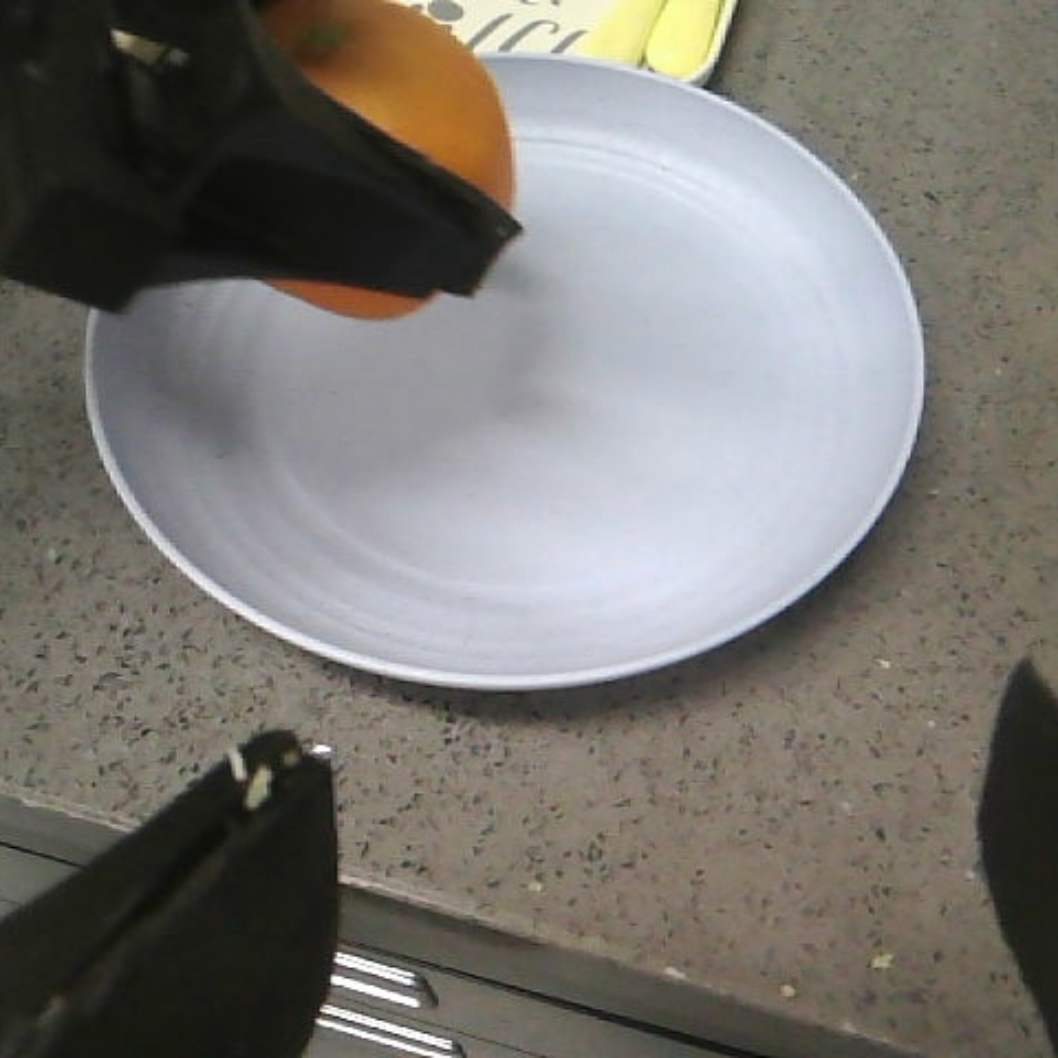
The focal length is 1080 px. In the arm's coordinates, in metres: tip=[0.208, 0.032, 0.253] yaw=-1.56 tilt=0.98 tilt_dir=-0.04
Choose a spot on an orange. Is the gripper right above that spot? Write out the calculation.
Orange: at (380, 56)
Where the gripper would land: (618, 1041)
Gap right in the picture ≈ -0.052 m
Gap up in the picture ≈ 0.169 m
Picture right, in the arm's axes = (cos(yaw), sin(yaw)) = (cos(-1.56), sin(-1.56)) = (0.011, -1.000)
Picture up, in the arm's axes = (-sin(yaw), cos(yaw)) = (1.000, 0.011)
Move = gap right × picture right + gap up × picture up = -0.052 × (0.011, -1.000) + 0.169 × (1.000, 0.011) = (0.168, 0.054) m
Goal = tip + move = (0.208, 0.032) + (0.168, 0.054) = (0.376, 0.086) m
Length of the move = √(0.168² + 0.054²) = 0.176 m
Lined up (within 0.02 m)? 0.176 ≥ 0.02, so no
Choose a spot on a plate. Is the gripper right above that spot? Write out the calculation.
Plate: at (560, 479)
Where the gripper would land: (618, 1041)
Gap right in the picture ≈ -0.015 m
Gap up in the picture ≈ 0.141 m
Picture right, in the arm's axes = (cos(yaw), sin(yaw)) = (cos(-1.56), sin(-1.56)) = (0.011, -1.000)
Picture up, in the arm's axes = (-sin(yaw), cos(yaw)) = (1.000, 0.011)
Move = gap right × picture right + gap up × picture up = -0.015 × (0.011, -1.000) + 0.141 × (1.000, 0.011) = (0.141, 0.017) m
Goal = tip + move = (0.208, 0.032) + (0.141, 0.017) = (0.349, 0.049) m
Length of the move = √(0.141² + 0.017²) = 0.142 m
Lined up (within 0.02 m)? 0.142 ≥ 0.02, so no
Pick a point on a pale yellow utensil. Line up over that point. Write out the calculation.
Pale yellow utensil: at (620, 38)
Where the gripper would land: (618, 1041)
Gap right in the picture ≈ 0.003 m
Gap up in the picture ≈ 0.338 m
Picture right, in the arm's axes = (cos(yaw), sin(yaw)) = (cos(-1.56), sin(-1.56)) = (0.011, -1.000)
Picture up, in the arm's axes = (-sin(yaw), cos(yaw)) = (1.000, 0.011)
Move = gap right × picture right + gap up × picture up = 0.003 × (0.011, -1.000) + 0.338 × (1.000, 0.011) = (0.338, 0.001) m
Goal = tip + move = (0.208, 0.032) + (0.338, 0.001) = (0.546, 0.033) m
Length of the move = √(0.338² + 0.001²) = 0.338 m
Lined up before the move (within 0.02 m)? 0.338 ≥ 0.02, so no
